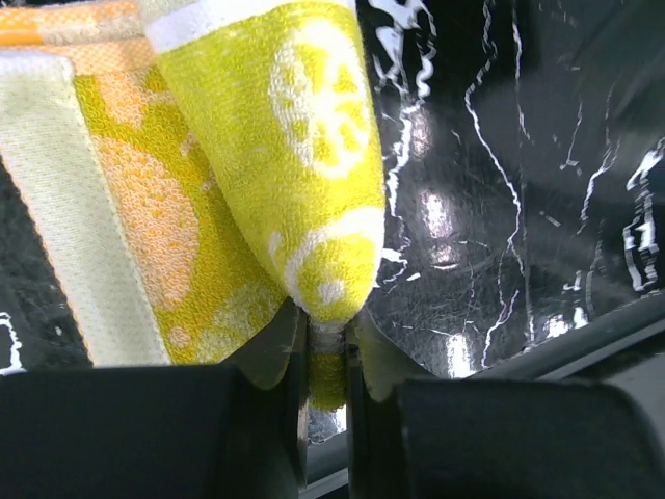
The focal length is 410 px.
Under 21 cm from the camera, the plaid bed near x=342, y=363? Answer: I'd need a view that shows the plaid bed, and this one doesn't.
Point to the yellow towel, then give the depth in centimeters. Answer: x=301, y=156, 10.5 cm
